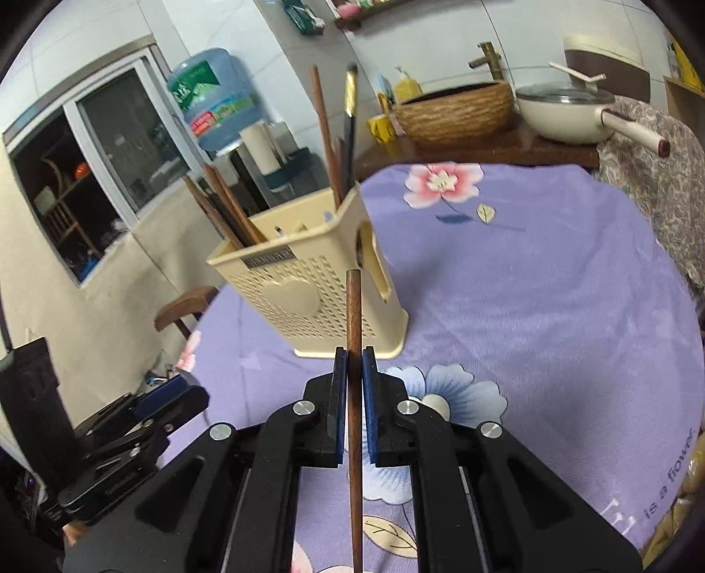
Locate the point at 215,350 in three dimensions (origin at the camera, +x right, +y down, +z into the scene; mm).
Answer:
(-223, 108, 393)

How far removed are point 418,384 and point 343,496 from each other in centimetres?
11.9

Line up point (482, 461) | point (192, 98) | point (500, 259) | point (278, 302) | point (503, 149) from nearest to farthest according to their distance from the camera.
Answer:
1. point (482, 461)
2. point (278, 302)
3. point (500, 259)
4. point (503, 149)
5. point (192, 98)

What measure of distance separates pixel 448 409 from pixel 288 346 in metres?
0.212

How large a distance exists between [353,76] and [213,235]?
1.067 m

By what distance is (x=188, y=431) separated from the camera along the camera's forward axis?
283 millimetres

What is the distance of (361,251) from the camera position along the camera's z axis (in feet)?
0.663

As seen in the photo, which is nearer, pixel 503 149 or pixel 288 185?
pixel 503 149

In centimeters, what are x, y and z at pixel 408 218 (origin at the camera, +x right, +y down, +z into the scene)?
(9.3, -10.9, 43.4)

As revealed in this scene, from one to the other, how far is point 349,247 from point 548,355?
0.612ft

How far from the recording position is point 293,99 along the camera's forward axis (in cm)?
76.6

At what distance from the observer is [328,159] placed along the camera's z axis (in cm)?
19.4

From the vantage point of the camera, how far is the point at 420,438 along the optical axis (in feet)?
0.210

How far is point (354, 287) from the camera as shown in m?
0.135

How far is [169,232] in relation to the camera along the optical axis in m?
0.886

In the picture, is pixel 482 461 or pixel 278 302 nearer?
pixel 482 461

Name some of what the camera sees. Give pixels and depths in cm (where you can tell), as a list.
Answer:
- brown wooden chopstick (354, 326): 13.3 cm
- white pan (569, 115)
- purple floral tablecloth (529, 309): 22.0 cm
- woven basket (454, 115): 54.5 cm
- cream utensil holder (309, 300): 22.5 cm

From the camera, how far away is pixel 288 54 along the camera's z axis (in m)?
0.634
